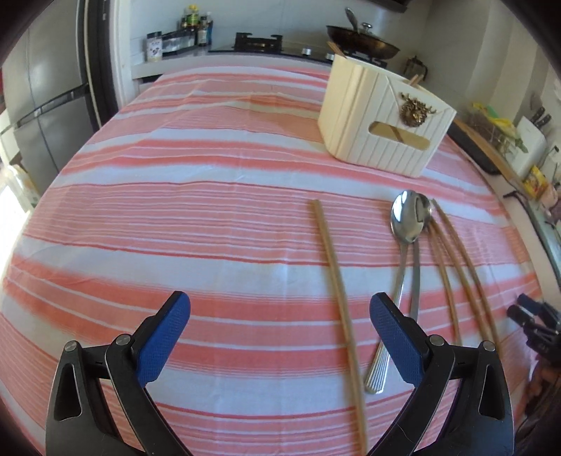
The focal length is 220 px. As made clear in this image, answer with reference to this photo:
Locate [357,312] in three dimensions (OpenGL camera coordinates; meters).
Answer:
(0.058, -0.058, -0.143)

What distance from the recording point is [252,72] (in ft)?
1.526

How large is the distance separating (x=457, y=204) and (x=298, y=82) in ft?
1.500

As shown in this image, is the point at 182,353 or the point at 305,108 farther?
the point at 305,108

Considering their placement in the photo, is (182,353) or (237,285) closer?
(182,353)

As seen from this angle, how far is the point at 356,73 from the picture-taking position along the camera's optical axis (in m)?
0.174

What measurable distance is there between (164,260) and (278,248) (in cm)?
8.9

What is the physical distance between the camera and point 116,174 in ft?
0.637

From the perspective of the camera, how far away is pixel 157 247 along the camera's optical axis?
15.2 centimetres

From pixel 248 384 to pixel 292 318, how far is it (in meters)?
0.053

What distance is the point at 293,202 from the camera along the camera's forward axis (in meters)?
0.199

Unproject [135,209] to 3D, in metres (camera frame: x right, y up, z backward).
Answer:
(-0.134, 0.021, -0.170)

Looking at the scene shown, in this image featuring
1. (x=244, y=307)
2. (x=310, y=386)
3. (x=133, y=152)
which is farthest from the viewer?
(x=133, y=152)

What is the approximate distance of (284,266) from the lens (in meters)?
0.159

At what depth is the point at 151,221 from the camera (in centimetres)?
16.5

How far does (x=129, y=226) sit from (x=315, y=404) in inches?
7.83

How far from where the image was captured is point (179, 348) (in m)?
0.112
